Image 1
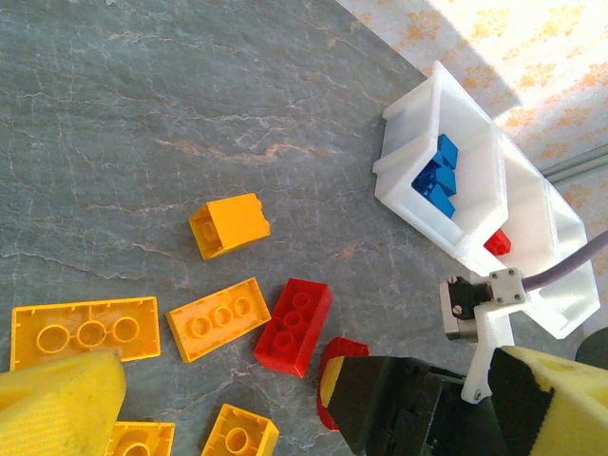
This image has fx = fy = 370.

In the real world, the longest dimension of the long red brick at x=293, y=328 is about 0.067m.
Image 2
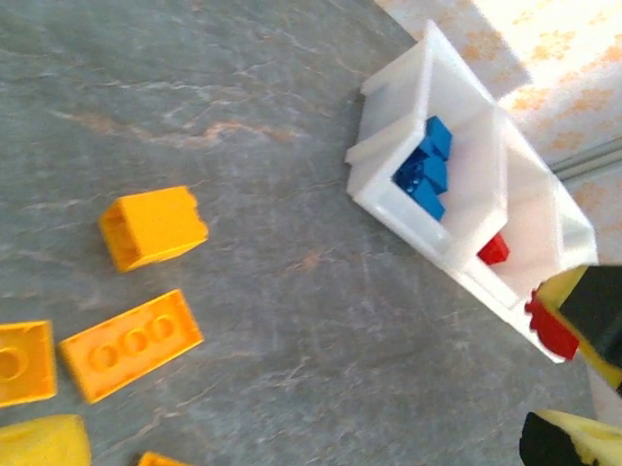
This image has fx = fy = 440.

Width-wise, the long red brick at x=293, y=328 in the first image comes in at 0.035m.
